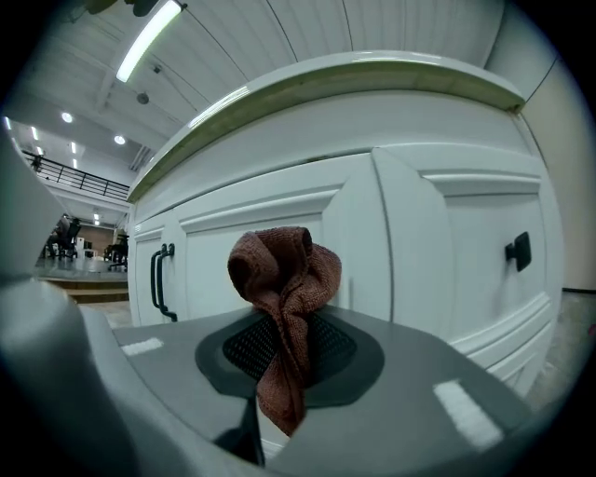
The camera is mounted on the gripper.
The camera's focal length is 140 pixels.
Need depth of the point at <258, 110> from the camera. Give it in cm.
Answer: About 14.6 centimetres.
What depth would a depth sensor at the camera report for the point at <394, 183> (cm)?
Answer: 9.5 centimetres.
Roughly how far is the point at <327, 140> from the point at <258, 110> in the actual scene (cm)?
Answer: It comes to 11.0 centimetres.
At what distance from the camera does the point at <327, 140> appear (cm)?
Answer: Roughly 12.1 centimetres from the viewpoint.
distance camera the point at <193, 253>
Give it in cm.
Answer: The point at <193, 253> sits about 16.6 centimetres away.
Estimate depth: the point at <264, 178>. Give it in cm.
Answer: Looks like 13.6 centimetres.
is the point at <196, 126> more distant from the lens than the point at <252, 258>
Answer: yes
